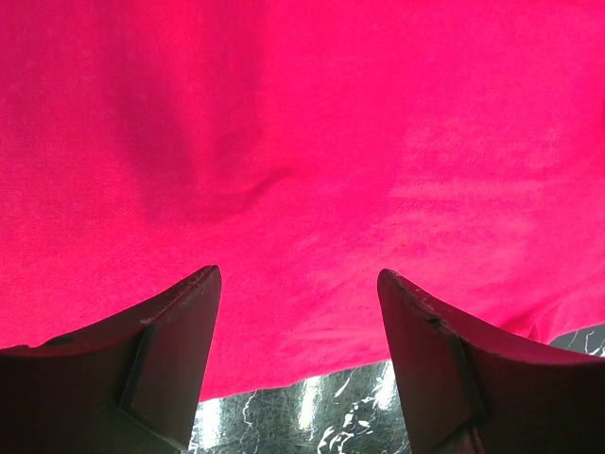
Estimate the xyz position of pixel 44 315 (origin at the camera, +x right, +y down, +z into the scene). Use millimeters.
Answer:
(-118, 39, 166)

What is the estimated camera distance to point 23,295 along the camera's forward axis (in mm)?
159

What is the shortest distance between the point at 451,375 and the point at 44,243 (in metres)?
0.161

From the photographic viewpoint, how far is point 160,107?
5.85 inches

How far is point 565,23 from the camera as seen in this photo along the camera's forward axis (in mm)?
208

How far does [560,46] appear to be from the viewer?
214mm

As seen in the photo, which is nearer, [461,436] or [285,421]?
[461,436]

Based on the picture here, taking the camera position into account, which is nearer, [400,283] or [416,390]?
[416,390]

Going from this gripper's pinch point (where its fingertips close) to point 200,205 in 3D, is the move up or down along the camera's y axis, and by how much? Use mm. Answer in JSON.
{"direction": "up", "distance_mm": 31}

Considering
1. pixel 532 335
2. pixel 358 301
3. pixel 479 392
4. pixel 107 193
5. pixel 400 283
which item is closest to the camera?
pixel 479 392

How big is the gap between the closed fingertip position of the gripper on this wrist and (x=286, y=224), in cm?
5.0

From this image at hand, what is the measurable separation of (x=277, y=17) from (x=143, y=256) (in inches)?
4.75

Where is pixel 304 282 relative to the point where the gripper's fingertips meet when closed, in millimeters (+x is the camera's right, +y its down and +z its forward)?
(2, 11, 65)

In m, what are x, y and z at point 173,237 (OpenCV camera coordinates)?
(-0.061, 0.003, 0.173)

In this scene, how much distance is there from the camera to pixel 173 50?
0.465 ft

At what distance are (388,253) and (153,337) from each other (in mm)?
171

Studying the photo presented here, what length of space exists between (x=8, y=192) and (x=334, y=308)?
17.4 cm

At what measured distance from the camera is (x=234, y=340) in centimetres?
21.3

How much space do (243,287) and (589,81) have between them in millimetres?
254

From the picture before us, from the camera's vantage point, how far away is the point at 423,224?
23.2cm

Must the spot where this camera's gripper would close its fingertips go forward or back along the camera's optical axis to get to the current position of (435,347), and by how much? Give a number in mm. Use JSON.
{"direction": "back", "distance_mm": 60}

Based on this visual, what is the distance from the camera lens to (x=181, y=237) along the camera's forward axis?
17.5 centimetres

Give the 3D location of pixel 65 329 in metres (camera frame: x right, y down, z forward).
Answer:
(-0.113, 0.047, 0.172)

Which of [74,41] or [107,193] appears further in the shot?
[107,193]

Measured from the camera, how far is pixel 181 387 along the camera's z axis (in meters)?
0.104

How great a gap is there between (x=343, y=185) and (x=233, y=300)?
8.6 cm

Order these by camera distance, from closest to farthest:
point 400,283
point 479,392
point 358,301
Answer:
point 479,392, point 400,283, point 358,301
